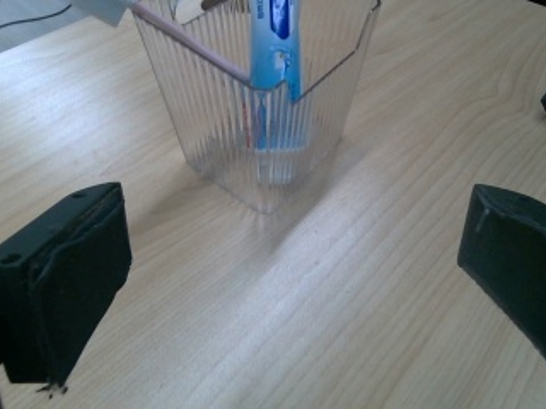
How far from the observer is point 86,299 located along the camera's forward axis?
0.244 ft

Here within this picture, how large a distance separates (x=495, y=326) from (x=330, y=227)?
0.110 m

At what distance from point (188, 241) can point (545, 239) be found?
0.658ft

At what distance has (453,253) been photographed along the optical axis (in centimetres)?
23.5

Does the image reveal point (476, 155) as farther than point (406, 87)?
No

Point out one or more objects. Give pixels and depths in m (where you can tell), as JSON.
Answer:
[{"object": "pink toothbrush", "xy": [191, 46], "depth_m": 0.174}, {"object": "clear ribbed plastic cup", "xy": [268, 137]}, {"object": "blue-and-white toothpaste tube", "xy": [275, 51], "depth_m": 0.212}]

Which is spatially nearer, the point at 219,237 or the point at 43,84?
the point at 219,237

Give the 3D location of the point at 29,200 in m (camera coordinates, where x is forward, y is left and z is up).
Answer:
(0.257, 0.171, 0.003)

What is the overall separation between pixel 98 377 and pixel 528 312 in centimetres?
19.8

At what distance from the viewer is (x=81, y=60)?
35.3cm

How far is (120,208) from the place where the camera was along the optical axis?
0.088m

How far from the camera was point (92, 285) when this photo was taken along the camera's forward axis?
77 mm

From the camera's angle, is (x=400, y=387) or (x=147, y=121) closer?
(x=400, y=387)

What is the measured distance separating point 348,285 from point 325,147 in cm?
10.3

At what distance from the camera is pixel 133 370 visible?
0.194 meters

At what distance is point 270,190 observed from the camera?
0.238 metres

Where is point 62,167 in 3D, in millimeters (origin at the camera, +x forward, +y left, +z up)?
(275, 157, 27)

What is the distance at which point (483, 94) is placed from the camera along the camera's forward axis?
32.6cm
